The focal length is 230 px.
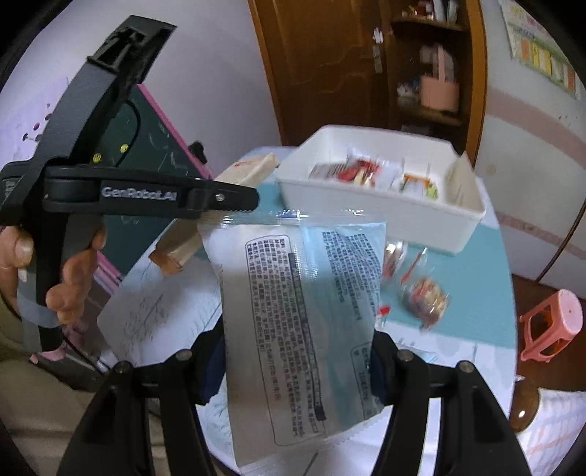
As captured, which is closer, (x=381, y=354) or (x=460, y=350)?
(x=381, y=354)

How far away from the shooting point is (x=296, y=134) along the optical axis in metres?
1.602

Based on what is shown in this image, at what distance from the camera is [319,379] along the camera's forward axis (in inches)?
3.27

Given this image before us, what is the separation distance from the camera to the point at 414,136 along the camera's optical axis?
1.205ft

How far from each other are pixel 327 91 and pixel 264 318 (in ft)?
5.278

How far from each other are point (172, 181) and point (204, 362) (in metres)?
0.077

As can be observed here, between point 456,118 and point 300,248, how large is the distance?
977mm

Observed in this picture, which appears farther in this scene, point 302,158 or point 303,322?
point 302,158

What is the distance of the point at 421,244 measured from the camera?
288 mm

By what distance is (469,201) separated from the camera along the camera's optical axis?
26.2cm

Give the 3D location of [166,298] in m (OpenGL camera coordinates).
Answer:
(-0.204, -0.075, -0.313)

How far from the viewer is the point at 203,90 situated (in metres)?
0.909

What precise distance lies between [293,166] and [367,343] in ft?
1.131

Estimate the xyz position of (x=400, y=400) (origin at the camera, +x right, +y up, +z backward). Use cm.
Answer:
(3.3, -4.6, -5.2)

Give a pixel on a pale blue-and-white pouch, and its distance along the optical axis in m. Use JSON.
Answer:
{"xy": [300, 315], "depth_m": 0.096}

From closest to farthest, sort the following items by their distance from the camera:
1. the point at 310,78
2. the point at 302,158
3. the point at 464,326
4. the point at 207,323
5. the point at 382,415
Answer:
the point at 382,415 < the point at 464,326 < the point at 207,323 < the point at 302,158 < the point at 310,78

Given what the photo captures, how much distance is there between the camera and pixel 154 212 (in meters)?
0.085

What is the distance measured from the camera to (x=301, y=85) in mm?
1263
